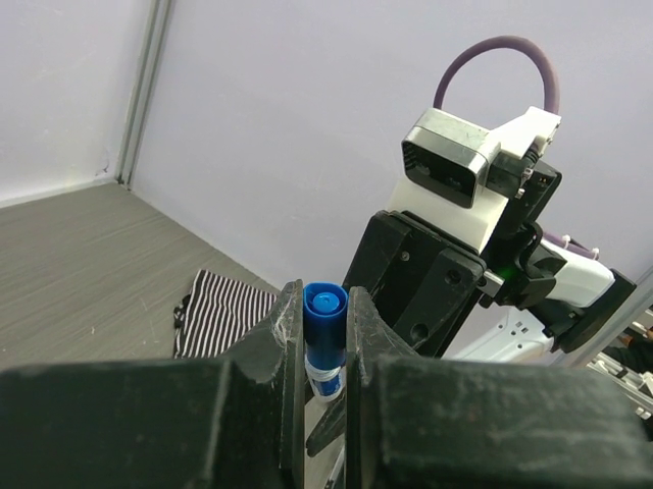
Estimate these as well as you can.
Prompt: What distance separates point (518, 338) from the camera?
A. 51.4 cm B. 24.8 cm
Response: A. 51.4 cm

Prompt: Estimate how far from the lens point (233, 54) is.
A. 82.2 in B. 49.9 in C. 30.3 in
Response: C. 30.3 in

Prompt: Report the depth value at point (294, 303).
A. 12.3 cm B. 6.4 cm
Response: A. 12.3 cm

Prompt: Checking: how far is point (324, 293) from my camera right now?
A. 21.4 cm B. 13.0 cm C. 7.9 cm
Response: B. 13.0 cm

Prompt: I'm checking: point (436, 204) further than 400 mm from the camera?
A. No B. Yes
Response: A. No

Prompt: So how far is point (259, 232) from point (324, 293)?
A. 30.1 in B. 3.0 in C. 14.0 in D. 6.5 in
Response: A. 30.1 in

